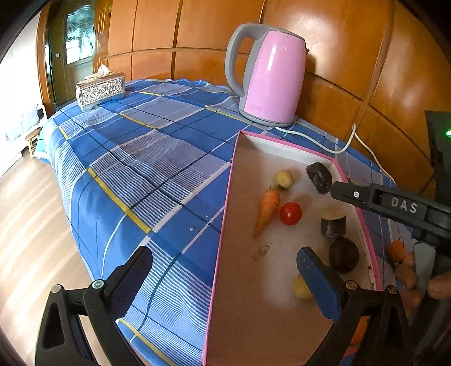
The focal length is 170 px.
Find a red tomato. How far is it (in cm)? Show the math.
Location: (290, 211)
Opposite edges: (290, 202), (290, 225)
Apparent size = 225 - 202 = 23 px
Physical size ~ 2.5 cm
Distance = focal length * physical size / apparent size = 170 * 2.5 / 23 = 18.5 cm
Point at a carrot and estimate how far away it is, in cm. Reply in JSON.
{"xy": [270, 202], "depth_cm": 18.6}
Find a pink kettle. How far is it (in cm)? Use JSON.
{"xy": [270, 92], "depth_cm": 31.8}
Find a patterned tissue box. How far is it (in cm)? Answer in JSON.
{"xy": [108, 87], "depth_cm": 38.0}
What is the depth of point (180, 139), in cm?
28.6
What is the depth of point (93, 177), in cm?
19.8
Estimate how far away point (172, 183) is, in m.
0.210
